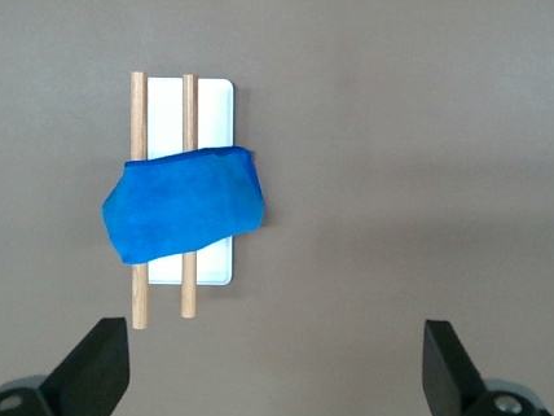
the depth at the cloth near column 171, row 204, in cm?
46.8 centimetres
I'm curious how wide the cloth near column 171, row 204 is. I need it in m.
0.094 metres
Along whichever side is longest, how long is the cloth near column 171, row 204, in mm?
159 millimetres
